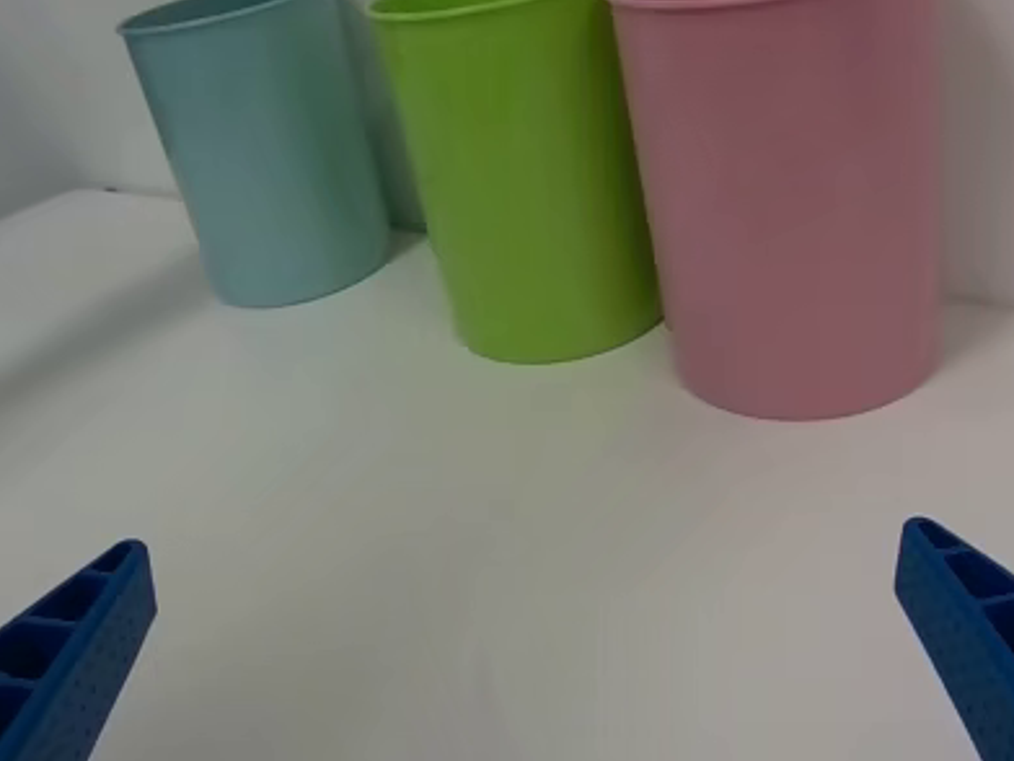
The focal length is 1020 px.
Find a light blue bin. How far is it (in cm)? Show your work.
Position in the image: (259, 117)
Opposite edges: (174, 169), (361, 117)
Size in the image = sqrt((361 - 174)**2 + (169 - 117)**2) = 194 px
True size ~ 13.3 cm
Depth = focal length * true size / size in the image = 1020 * 13.3 / 194 = 69.9 cm
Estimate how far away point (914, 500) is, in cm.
43.3
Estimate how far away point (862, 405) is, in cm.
49.4
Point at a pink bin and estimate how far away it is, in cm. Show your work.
Position in the image: (787, 128)
Opposite edges: (642, 172), (937, 172)
Size in the image = 937 - 642 = 295 px
True size ~ 13.2 cm
Depth = focal length * true size / size in the image = 1020 * 13.2 / 295 = 45.6 cm
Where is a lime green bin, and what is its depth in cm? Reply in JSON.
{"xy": [516, 122], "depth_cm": 51.8}
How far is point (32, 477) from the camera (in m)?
0.59
